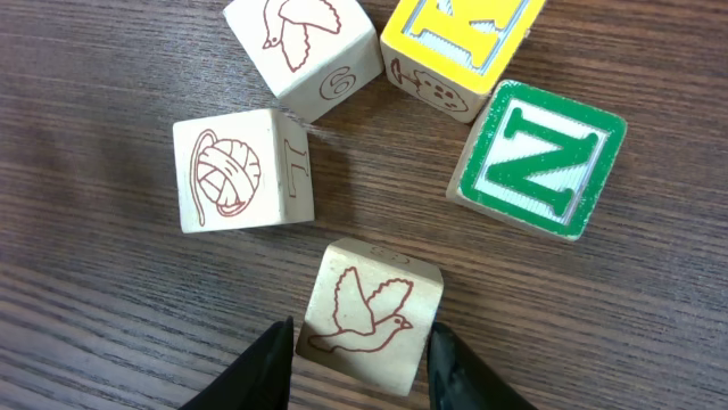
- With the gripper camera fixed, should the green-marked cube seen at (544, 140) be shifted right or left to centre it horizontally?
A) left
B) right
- A)
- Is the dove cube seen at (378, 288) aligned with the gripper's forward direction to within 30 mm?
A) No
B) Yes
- B)
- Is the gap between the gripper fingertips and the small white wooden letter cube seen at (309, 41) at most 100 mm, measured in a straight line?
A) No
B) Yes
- B)
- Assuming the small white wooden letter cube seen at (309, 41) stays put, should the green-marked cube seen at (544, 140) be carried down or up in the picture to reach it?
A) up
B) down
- A)
